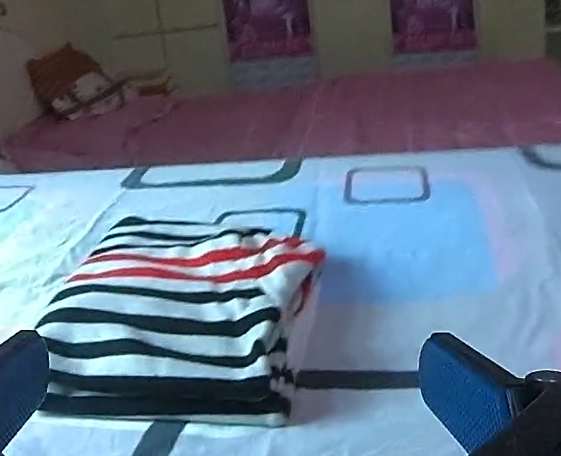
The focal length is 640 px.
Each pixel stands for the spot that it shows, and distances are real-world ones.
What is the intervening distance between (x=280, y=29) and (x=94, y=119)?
107.4cm

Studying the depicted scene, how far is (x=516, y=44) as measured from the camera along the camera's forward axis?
2.778m

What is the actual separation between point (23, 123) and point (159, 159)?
605 mm

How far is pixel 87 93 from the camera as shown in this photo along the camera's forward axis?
7.268ft

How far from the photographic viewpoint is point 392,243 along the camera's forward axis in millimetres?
664

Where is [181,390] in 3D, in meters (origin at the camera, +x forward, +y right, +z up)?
(0.444, -0.069, -0.116)

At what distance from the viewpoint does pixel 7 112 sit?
6.435 feet

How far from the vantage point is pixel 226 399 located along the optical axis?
440 millimetres

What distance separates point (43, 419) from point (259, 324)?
18.0 cm

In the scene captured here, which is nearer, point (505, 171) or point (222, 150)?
point (505, 171)

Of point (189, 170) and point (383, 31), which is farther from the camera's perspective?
point (383, 31)

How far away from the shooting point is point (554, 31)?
2.849 m

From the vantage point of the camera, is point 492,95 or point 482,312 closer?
point 482,312

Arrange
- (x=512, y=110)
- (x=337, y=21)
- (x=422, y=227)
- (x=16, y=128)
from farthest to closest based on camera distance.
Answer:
(x=337, y=21) → (x=16, y=128) → (x=512, y=110) → (x=422, y=227)

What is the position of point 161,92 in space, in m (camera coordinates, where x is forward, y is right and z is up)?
(2.814, -0.533, 0.611)

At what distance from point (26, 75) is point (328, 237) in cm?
176.6

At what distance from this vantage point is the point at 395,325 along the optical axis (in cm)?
53.2

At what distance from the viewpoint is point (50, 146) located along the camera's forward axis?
1.903 metres

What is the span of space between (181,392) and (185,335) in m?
0.046

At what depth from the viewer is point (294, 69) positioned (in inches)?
114.12

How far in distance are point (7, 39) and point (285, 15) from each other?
1.313 metres

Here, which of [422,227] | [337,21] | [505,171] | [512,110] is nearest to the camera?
[422,227]

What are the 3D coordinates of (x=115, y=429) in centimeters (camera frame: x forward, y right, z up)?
(43.8, -11.7, -14.7)
